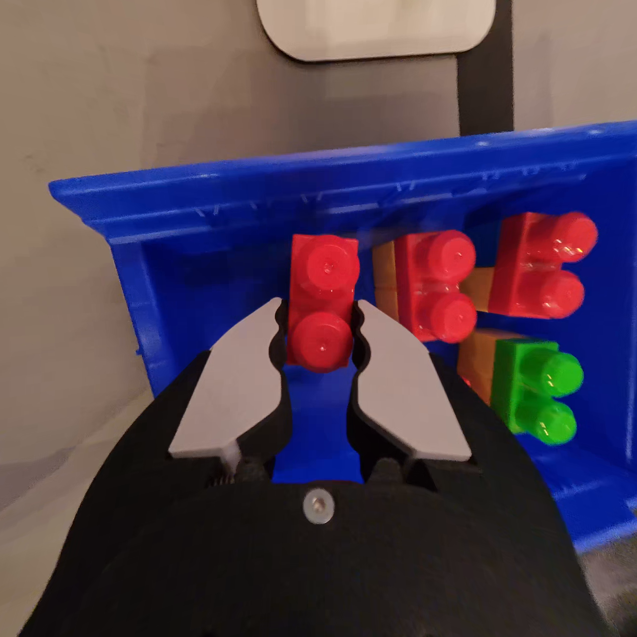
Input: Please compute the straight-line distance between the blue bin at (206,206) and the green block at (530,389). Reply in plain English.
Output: The actual distance between the blue bin at (206,206) and the green block at (530,389) is close to 22 centimetres.
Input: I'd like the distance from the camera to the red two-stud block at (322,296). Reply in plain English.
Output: The red two-stud block at (322,296) is at a depth of 12 centimetres.
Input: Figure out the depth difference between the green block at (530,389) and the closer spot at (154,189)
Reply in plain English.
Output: Behind the spot at (154,189), at a greater camera distance, sits the green block at (530,389), by 8 centimetres.
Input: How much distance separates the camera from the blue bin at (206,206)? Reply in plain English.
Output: Measured from the camera, the blue bin at (206,206) is 11 centimetres away.
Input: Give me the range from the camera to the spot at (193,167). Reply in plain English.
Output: The camera sees the spot at (193,167) at a depth of 9 centimetres.
